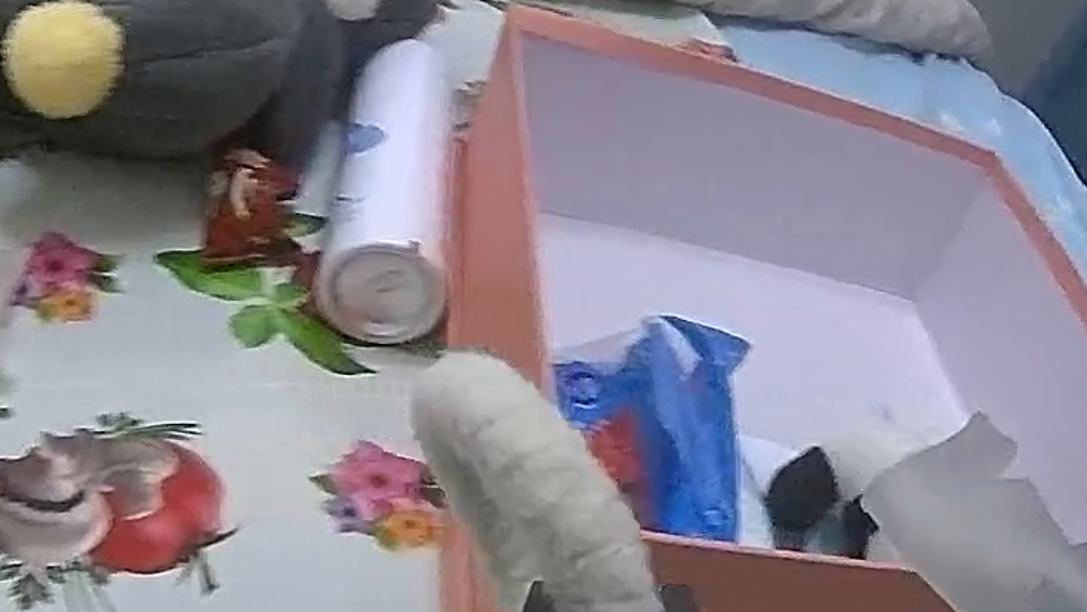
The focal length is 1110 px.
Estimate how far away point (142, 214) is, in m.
0.50
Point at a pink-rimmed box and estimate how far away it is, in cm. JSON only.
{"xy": [628, 181], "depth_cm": 61.9}
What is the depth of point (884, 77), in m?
0.97
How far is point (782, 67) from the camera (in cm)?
89.5
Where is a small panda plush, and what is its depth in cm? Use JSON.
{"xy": [233, 20], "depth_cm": 46.6}
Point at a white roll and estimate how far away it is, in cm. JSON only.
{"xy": [381, 261], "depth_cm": 47.9}
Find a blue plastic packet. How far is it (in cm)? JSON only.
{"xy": [644, 402], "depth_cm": 45.7}
